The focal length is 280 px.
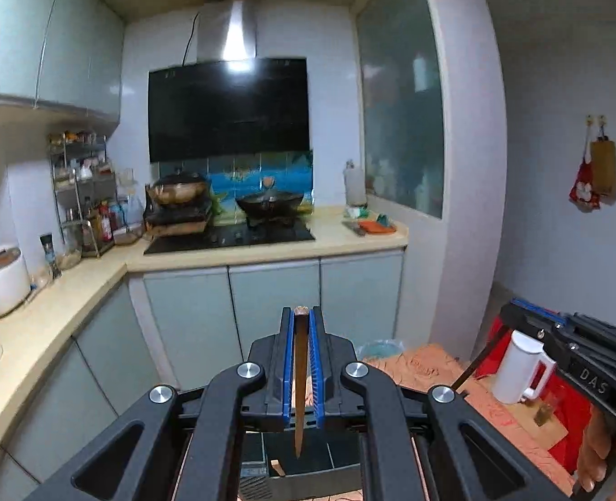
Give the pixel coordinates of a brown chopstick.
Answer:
(300, 383)

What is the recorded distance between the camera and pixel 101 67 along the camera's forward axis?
88.7cm

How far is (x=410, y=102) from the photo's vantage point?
3.195 ft

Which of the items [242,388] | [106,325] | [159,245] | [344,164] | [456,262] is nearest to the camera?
[242,388]

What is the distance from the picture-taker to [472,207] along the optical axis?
86.9 centimetres

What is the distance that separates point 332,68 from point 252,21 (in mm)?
545

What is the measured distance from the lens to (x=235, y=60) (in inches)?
45.30

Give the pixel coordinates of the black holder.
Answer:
(298, 469)

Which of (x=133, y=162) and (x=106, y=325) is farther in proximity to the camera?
(x=133, y=162)

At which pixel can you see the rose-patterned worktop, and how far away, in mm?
[429, 369], 557 mm

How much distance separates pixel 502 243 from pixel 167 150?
2.581 metres

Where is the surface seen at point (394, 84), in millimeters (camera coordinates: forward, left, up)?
(1071, -402, 756)

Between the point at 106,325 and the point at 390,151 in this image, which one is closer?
the point at 106,325

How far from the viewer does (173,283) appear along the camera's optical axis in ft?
3.350

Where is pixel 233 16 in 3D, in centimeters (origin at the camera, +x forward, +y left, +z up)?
(108.8, 39.4, 129.1)

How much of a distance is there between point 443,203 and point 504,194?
0.305m

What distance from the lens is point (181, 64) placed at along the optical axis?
1177mm

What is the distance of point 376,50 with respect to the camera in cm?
114.3

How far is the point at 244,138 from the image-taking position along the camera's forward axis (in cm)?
130.9

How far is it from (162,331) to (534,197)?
257.4cm
